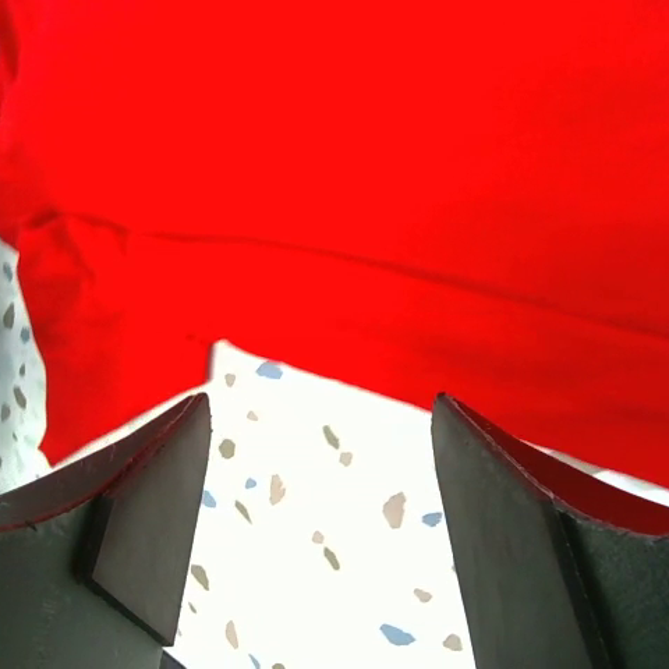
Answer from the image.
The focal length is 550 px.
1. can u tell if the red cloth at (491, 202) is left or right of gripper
Right.
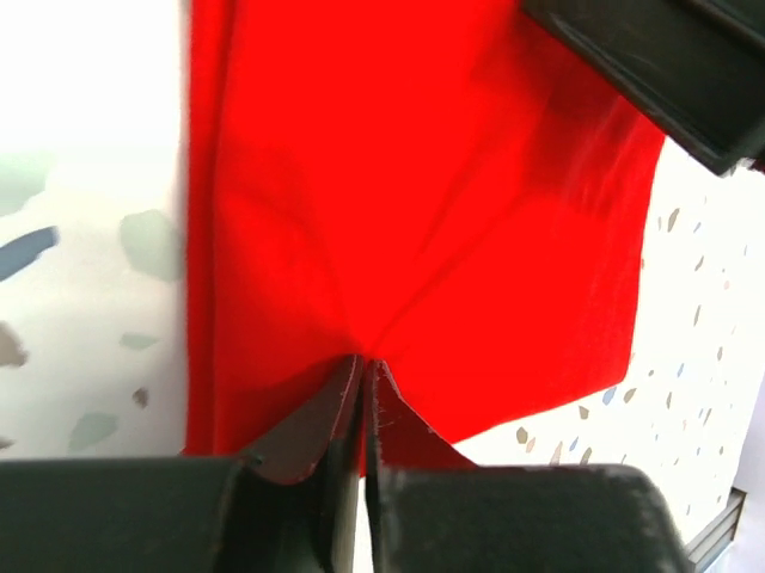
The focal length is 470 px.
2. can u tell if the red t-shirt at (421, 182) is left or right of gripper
Right.
